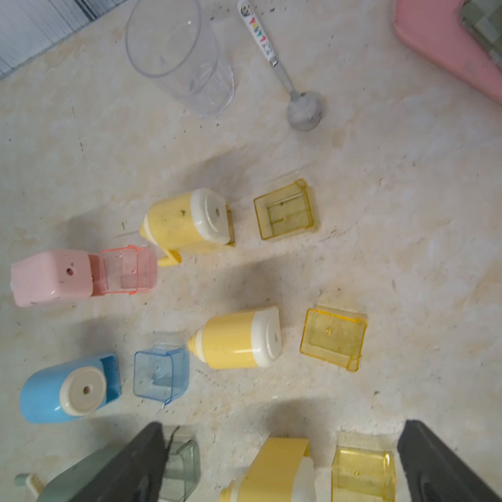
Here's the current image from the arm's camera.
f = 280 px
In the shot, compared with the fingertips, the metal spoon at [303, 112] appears higher.
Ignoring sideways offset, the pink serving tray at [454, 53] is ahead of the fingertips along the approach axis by 27 centimetres.
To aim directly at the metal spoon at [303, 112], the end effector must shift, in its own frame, up.
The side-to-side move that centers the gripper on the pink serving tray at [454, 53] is 16 centimetres to the right.
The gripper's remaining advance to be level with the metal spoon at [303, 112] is 28 centimetres.
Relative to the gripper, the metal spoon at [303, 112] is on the right.
